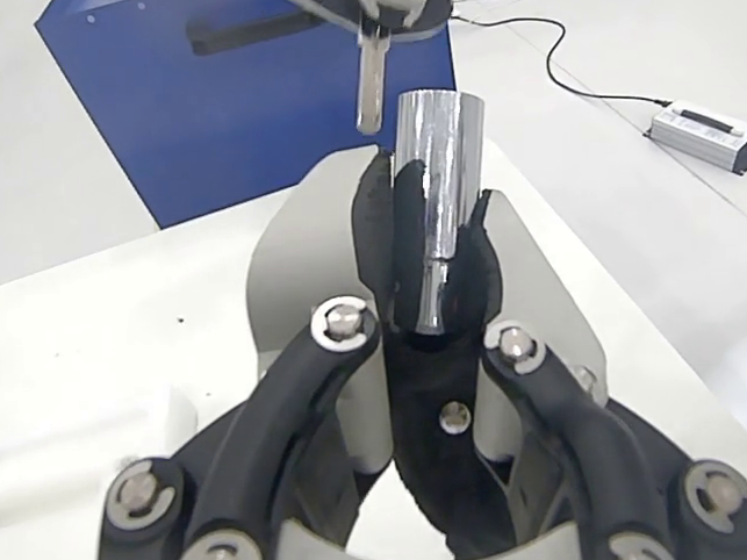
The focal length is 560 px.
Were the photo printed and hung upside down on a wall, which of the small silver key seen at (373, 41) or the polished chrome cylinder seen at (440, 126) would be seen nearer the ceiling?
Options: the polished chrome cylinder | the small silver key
the polished chrome cylinder

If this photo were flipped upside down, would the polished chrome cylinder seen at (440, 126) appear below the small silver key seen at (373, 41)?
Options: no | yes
no

